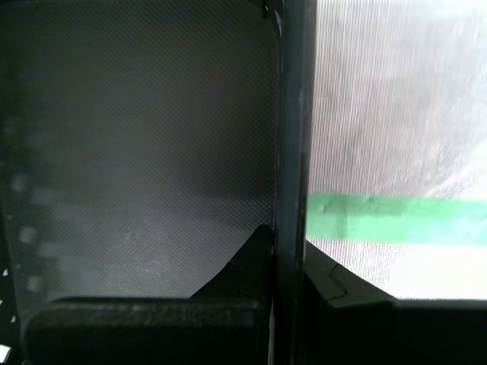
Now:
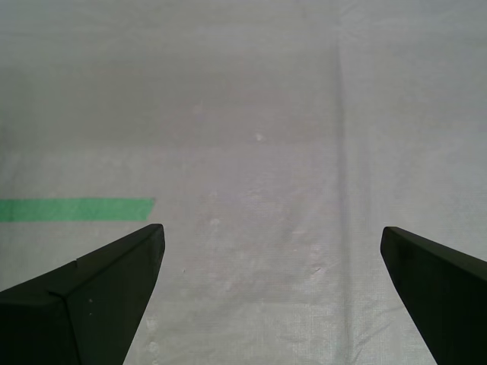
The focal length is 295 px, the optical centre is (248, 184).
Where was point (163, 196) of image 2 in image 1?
out of view
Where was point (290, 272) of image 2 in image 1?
out of view
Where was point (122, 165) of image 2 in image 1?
out of view
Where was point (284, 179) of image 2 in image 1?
out of view
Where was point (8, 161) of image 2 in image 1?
[340, 110]
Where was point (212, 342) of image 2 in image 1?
out of view
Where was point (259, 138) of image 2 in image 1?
out of view
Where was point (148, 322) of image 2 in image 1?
out of view
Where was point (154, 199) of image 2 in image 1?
out of view
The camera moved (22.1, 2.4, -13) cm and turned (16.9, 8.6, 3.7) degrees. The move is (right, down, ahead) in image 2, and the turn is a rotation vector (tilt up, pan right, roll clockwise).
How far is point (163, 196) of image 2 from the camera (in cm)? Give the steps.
Match in image 1: out of view, so can't triangulate
Depth by eye ≈ 24.9 cm
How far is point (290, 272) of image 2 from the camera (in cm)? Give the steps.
Match in image 1: out of view, so can't triangulate
Depth by eye ≈ 24.7 cm
